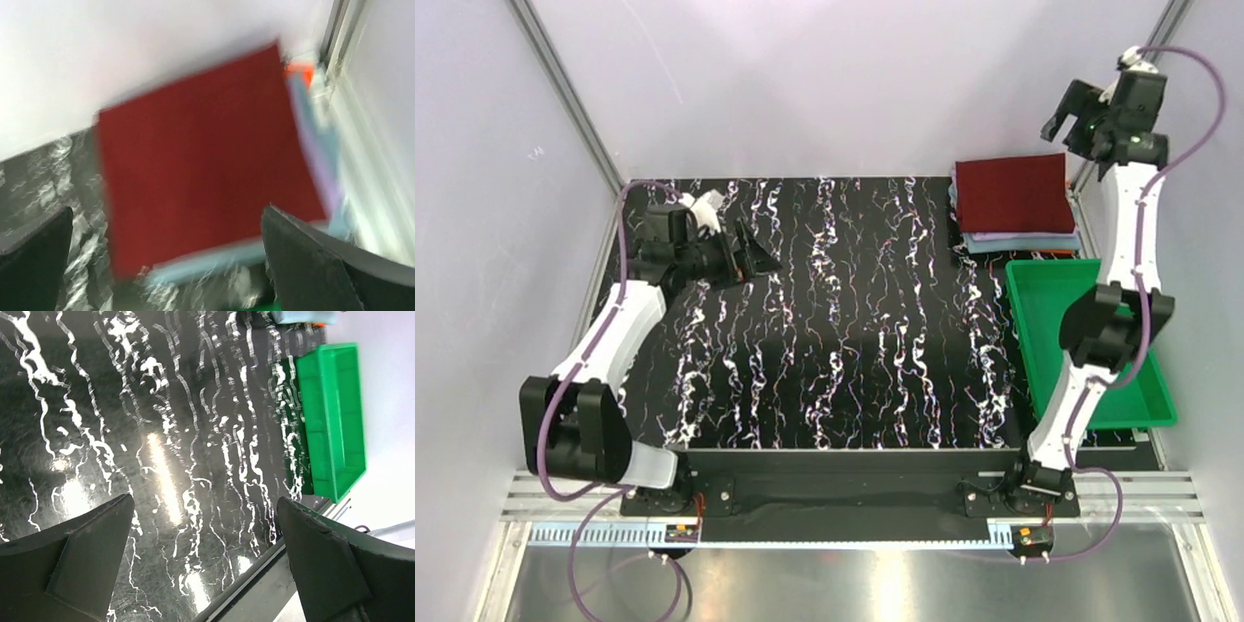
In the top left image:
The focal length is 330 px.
The maroon tee near <205, 159> is approximately 259 millimeters in width.
The estimated depth of the maroon tee near <205, 159> from the camera is 403 millimeters.
